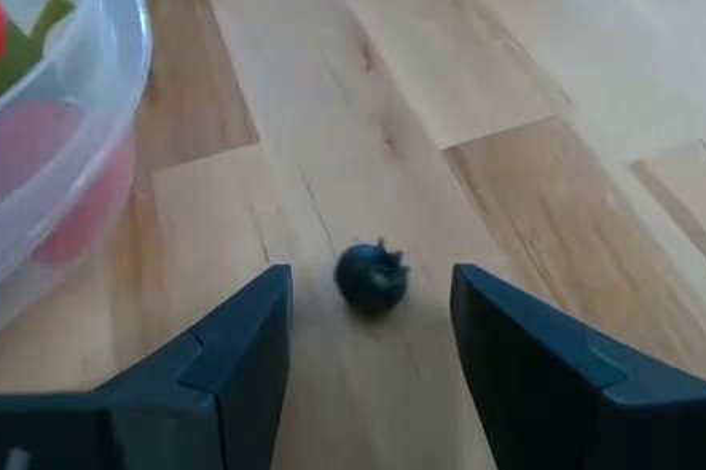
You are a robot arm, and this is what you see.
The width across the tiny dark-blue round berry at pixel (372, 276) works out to 1.5 centimeters.
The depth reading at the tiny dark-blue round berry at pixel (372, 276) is 10.8 centimeters.
